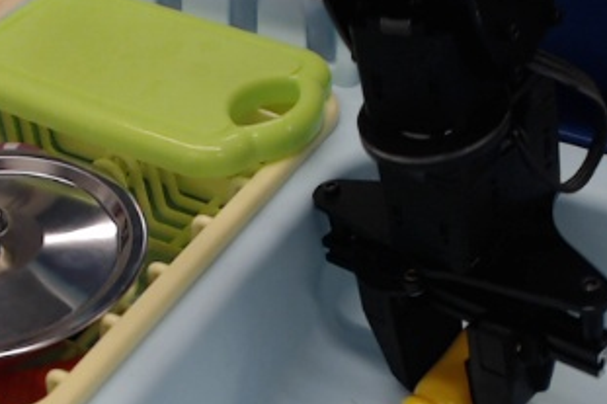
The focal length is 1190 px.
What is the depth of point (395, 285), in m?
0.364
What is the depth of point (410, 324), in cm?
37.9
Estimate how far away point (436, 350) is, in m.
0.397
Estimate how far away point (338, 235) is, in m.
0.383
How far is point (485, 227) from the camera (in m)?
0.329
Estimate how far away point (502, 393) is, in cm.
35.3
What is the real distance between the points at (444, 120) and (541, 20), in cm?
3.6
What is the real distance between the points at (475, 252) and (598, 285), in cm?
3.4
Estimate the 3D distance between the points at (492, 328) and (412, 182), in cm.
4.9
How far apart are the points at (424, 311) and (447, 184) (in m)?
0.078
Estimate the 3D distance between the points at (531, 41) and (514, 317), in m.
0.078
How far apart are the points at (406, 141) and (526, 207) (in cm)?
5.4
